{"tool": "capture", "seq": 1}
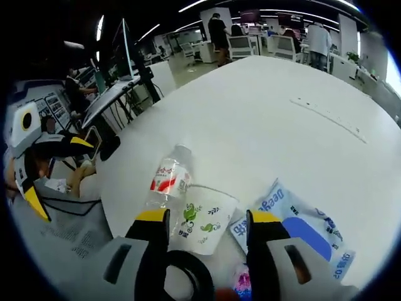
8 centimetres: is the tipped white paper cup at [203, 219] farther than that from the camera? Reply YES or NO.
YES.
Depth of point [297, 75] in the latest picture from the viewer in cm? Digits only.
43.7
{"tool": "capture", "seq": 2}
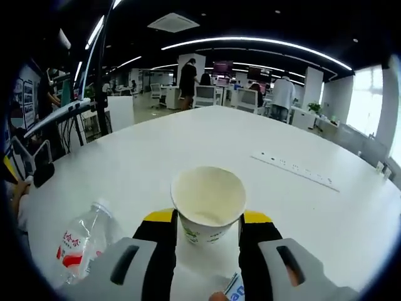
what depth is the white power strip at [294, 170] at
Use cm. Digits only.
28.5
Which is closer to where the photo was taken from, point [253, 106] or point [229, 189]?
point [229, 189]
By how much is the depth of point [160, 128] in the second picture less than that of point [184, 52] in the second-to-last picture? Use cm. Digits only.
315.7
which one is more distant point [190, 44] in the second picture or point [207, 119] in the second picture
point [190, 44] in the second picture
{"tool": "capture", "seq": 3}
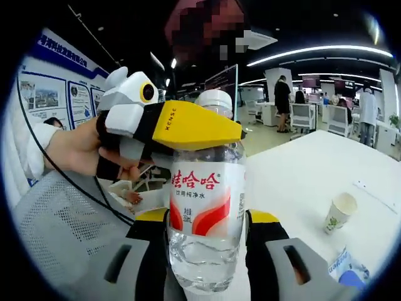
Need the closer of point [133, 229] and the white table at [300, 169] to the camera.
point [133, 229]
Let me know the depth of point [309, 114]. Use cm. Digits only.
197.2
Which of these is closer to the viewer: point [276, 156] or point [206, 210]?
point [206, 210]
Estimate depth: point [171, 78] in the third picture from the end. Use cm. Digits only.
174.6
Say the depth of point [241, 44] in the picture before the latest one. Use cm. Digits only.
363.3
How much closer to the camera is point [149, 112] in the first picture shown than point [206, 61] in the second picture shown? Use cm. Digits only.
440.7
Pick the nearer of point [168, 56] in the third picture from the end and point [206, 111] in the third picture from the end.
point [206, 111] in the third picture from the end
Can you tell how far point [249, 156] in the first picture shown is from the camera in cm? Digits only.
23.9
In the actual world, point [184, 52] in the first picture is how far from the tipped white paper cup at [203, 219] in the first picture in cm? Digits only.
505.4
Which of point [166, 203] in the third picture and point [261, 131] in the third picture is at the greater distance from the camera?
point [261, 131] in the third picture
